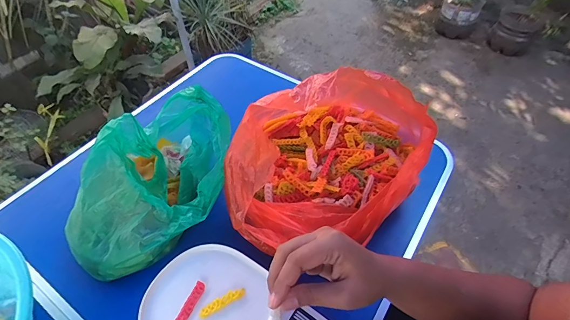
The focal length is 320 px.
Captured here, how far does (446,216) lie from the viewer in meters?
1.259

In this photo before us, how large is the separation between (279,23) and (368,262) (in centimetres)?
218.9

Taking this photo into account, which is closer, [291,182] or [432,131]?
[432,131]

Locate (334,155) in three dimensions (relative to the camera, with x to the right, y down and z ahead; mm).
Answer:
(78, -7, 508)

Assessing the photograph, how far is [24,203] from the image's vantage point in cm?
54.8

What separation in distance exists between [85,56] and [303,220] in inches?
44.25

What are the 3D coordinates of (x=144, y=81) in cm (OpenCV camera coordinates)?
(-66.9, -37.4, 152.4)

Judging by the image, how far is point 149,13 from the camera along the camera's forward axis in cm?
149.8

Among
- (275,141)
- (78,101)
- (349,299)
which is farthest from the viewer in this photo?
(78,101)

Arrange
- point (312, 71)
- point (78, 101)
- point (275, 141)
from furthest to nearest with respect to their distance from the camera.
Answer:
1. point (312, 71)
2. point (78, 101)
3. point (275, 141)

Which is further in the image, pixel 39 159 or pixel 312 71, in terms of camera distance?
pixel 312 71

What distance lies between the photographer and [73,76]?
129.4cm

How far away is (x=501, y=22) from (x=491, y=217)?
1.274 metres

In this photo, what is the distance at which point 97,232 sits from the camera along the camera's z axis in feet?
1.480

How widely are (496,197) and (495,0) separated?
1.768 m

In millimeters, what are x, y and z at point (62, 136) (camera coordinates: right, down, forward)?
(-995, -105, 1436)

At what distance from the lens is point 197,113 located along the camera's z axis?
1.809 feet

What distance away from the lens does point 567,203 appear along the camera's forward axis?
1275mm

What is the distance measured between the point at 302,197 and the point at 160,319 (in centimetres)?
24.2

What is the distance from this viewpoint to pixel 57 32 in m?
1.283

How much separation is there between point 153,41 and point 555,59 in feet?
7.024

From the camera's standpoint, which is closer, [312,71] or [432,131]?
[432,131]

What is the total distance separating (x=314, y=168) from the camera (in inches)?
19.45
